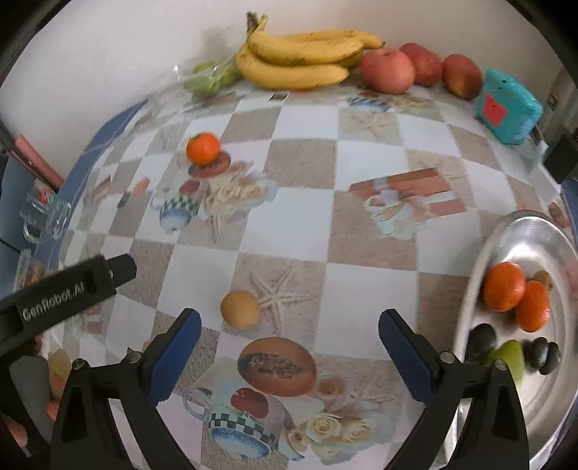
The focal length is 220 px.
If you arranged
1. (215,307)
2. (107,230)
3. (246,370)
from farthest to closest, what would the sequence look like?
(107,230) > (215,307) > (246,370)

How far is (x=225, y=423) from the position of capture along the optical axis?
0.12 meters

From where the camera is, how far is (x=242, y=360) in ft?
0.45

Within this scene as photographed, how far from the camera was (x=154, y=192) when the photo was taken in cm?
22.0

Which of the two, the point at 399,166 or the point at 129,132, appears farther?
the point at 129,132

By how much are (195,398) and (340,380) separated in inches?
4.18

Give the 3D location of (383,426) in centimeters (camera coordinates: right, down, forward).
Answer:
(6.3, 11.7, 10.0)

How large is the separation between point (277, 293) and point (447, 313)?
0.407 ft

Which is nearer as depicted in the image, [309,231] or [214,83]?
[309,231]

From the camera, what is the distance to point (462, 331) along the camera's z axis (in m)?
0.09

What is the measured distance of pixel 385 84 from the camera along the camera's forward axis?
20.0cm

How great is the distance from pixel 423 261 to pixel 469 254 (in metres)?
0.05

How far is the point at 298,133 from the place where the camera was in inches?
8.12

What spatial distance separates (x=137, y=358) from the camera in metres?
0.06

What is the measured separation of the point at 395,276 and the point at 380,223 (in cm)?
4.2

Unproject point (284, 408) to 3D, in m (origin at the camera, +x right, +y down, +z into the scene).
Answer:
(-0.002, 0.105, 0.118)

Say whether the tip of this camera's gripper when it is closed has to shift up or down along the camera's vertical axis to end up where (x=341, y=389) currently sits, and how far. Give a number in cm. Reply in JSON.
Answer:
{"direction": "down", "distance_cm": 5.4}

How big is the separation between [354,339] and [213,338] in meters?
0.10

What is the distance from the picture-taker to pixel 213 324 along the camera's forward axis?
150 millimetres

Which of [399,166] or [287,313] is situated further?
[399,166]

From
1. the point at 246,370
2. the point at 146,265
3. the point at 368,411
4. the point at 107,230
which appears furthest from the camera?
the point at 107,230

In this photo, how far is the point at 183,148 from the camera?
0.785 feet

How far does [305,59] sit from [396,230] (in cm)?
24.4

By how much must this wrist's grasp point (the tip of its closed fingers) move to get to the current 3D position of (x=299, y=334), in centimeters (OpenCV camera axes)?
(0.7, 2.0, 0.9)

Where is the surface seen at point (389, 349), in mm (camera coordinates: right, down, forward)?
(49, 49, 92)

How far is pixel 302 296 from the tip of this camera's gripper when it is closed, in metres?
0.02

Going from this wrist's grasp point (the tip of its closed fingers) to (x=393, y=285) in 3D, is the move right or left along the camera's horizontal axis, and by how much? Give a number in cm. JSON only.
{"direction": "right", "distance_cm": 7.1}
